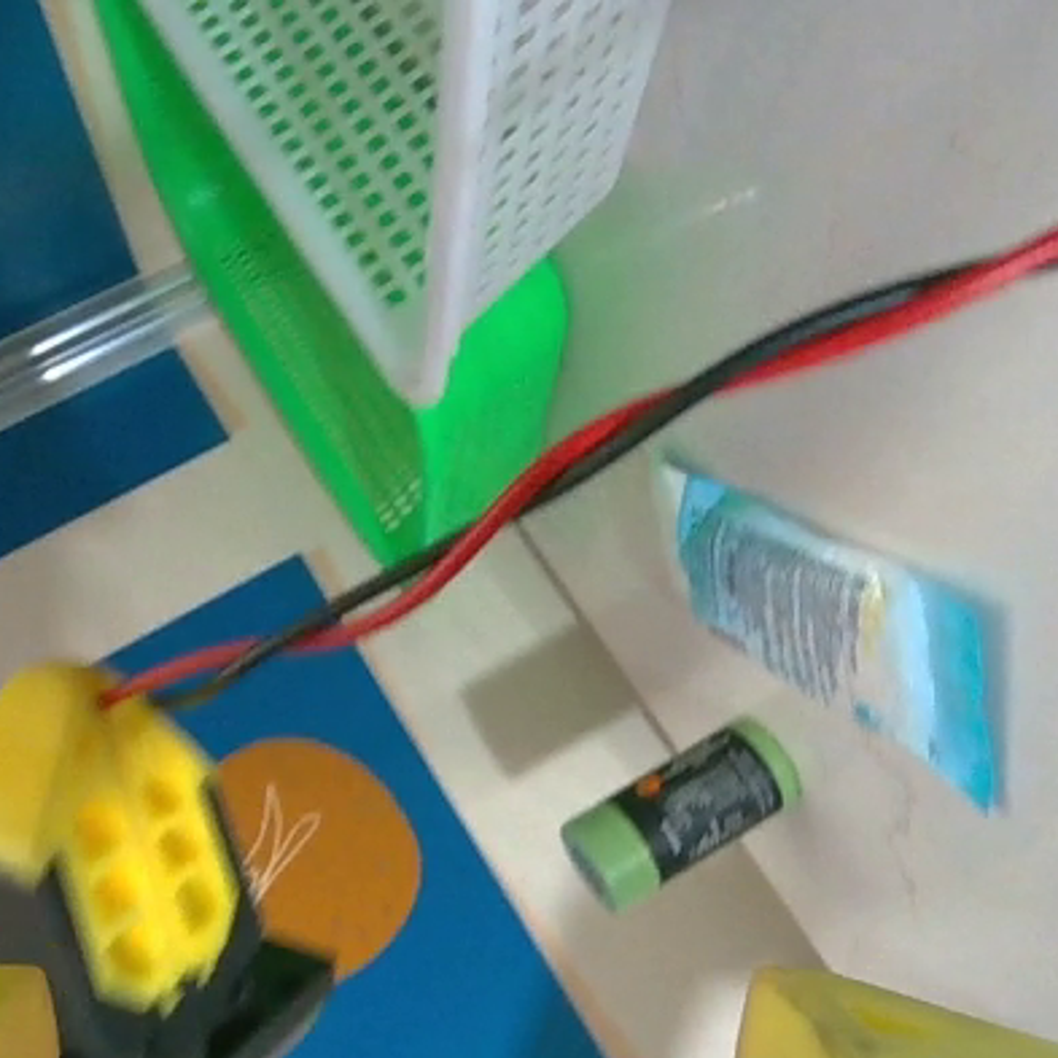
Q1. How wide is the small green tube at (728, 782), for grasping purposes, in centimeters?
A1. 4 cm.

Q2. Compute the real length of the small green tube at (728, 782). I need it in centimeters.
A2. 11 cm.

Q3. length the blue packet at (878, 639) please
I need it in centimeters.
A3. 15 cm.

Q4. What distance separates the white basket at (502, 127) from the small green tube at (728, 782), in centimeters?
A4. 33 cm.

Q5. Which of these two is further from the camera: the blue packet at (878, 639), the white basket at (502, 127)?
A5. The blue packet.

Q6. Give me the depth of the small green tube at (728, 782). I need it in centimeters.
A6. 50 cm.

